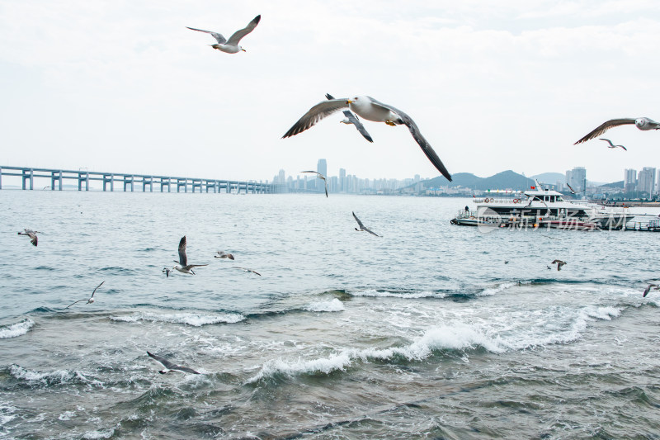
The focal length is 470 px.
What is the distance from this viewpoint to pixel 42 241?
32.0 metres

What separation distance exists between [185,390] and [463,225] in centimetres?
5198

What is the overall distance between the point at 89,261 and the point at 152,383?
18077 millimetres

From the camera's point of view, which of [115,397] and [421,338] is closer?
[115,397]

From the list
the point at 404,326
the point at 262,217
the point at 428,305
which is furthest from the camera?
the point at 262,217

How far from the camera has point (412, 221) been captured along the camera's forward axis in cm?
6806

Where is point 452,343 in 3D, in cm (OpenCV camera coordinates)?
(290, 293, 1122)

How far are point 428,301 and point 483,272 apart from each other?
28.4 ft

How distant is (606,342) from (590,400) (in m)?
3.99

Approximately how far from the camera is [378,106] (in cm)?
551

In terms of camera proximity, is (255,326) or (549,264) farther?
(549,264)

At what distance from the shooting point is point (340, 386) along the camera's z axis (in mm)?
8867

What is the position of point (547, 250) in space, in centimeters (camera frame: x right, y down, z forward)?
(1568, 220, 3419)

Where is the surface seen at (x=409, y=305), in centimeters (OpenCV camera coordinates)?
(262, 280, 1562)

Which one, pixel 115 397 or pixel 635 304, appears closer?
pixel 115 397

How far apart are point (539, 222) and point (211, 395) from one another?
49.0m

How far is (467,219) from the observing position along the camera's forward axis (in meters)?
55.6

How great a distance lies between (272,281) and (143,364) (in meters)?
10.4

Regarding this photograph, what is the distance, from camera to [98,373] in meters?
9.10

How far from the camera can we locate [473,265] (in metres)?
26.0

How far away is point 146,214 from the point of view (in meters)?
67.9

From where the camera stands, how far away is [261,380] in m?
8.90

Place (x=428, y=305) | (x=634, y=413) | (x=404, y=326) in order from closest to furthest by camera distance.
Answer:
(x=634, y=413) → (x=404, y=326) → (x=428, y=305)
